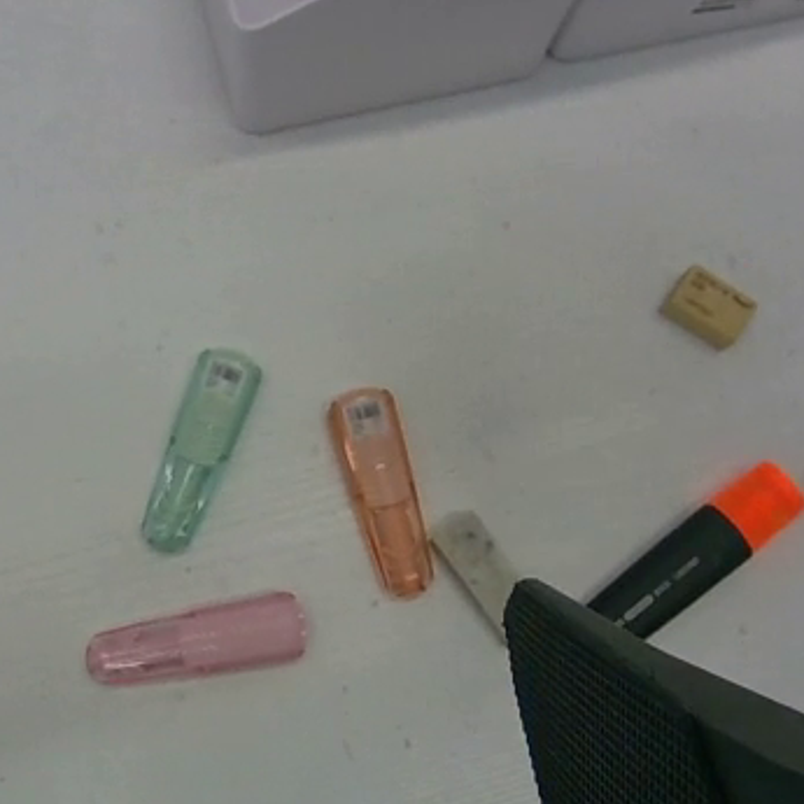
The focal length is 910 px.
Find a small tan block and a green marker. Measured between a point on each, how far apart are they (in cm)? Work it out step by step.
Small tan block: at (702, 304), depth ≈ 38.3 cm
Green marker: at (224, 381), depth ≈ 36.6 cm
Gap in the image plane ≈ 20.4 cm
Depth gap = 38.3 − 36.6 = 1.7 cm
Total distance = √(gap in the image plane² + depth gap²) = √(20.4² + 1.7²) = 20.5 cm
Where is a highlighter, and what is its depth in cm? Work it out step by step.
Location: (716, 539)
Edge pixels: (678, 527), (719, 578)
Apparent span = √((719 − 678)² + (578 − 527)²) = 65 px
True span ≈ 2.5 cm
Distance from the camera = focal length × true span ÷ apparent span = 910 × 2.5 ÷ 65 = 35.0 cm
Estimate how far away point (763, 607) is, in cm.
37.0
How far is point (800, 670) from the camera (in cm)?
36.5
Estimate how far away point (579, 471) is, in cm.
37.8
